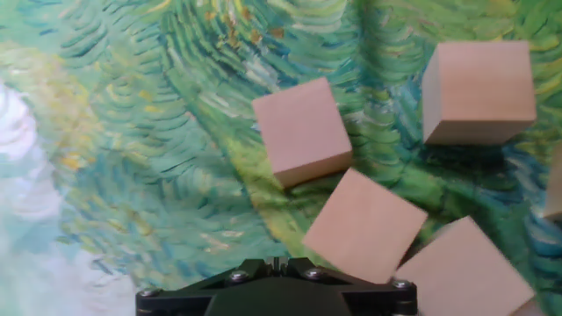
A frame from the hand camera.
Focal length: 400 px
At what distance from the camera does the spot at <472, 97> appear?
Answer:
That's 27.1 cm.
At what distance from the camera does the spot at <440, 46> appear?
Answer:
That's 28.4 cm.
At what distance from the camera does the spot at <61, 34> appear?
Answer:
That's 40.2 cm.
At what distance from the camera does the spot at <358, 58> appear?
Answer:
That's 35.0 cm.
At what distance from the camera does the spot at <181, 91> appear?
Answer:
That's 36.7 cm.
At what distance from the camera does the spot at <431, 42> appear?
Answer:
That's 34.7 cm.
